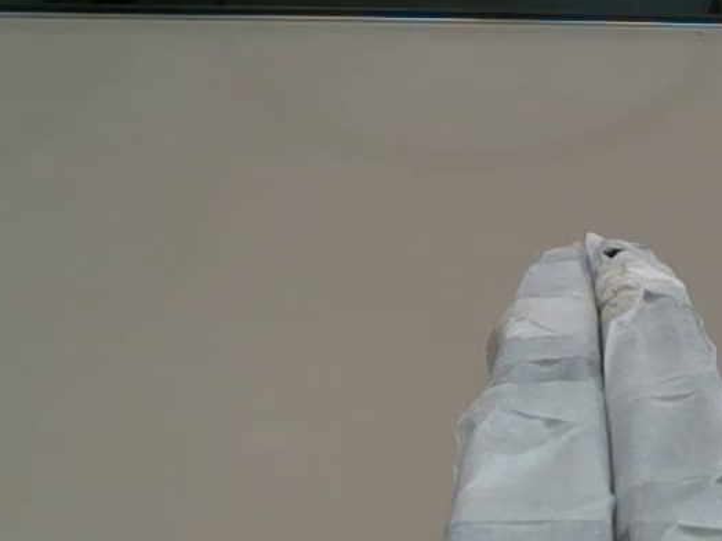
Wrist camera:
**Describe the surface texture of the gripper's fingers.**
wrinkled, wrapped in tape-like strips

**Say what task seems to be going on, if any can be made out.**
none clear; no object being handled

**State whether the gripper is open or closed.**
closed

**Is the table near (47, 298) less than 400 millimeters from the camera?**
Yep

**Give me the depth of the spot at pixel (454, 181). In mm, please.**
Somewhere near 322 millimeters.

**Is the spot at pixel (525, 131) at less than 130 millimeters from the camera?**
Nope

